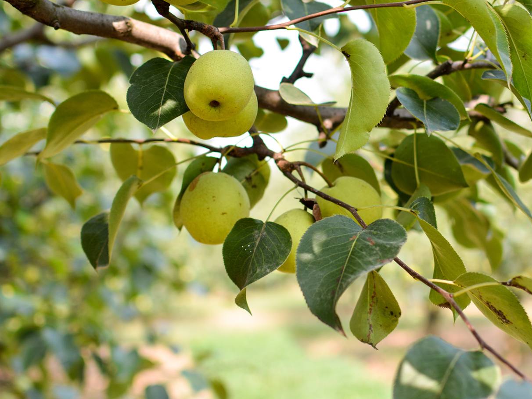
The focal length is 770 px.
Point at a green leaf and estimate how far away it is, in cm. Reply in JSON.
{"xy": [363, 95], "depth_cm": 66.2}
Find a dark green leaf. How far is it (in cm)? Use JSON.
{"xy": [342, 259], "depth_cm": 58.1}
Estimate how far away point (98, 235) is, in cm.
84.8
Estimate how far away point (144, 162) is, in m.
0.992
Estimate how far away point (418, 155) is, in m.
0.831
